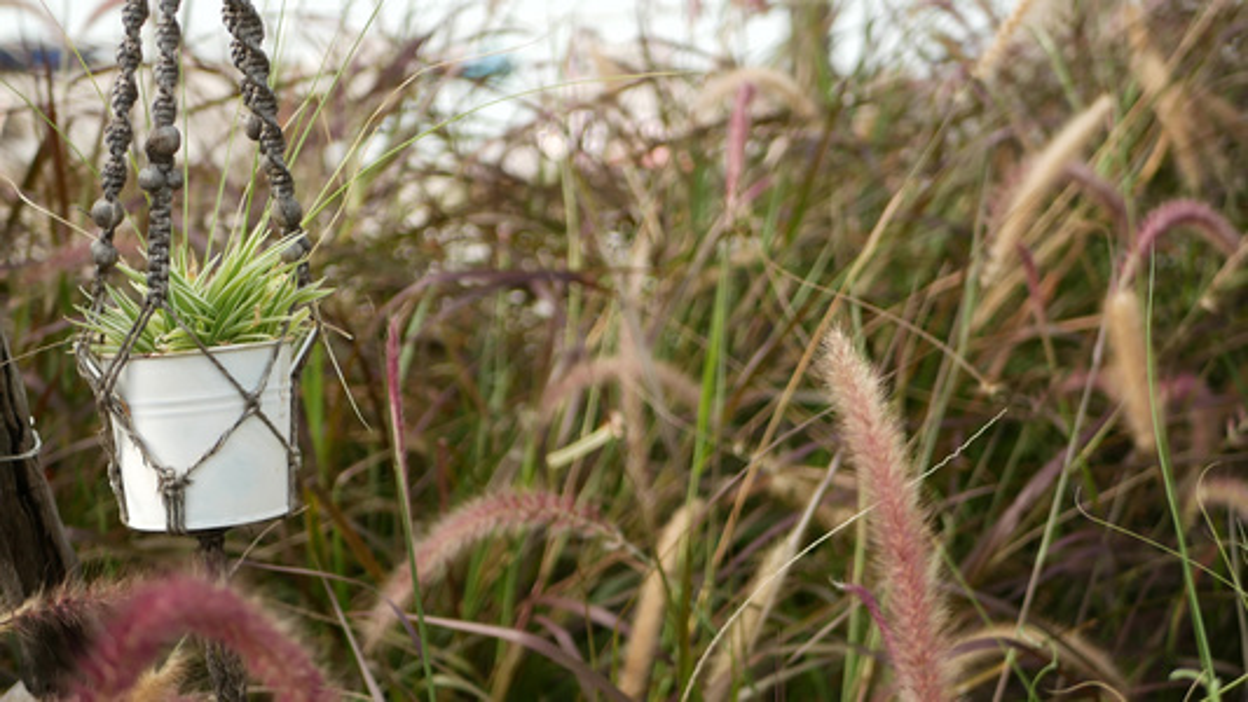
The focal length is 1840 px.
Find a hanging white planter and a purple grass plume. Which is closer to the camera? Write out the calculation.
Hanging white planter: pixel (204, 438), depth: about 103.8 cm
Purple grass plume: pixel (476, 532), depth: about 115.2 cm
Comparison: 103.8 < 115.2
Closer to the camera: hanging white planter
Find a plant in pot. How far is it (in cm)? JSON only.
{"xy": [202, 384], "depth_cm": 103.5}
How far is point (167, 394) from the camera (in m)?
1.032
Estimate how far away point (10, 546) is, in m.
1.174
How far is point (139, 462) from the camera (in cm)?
104.8
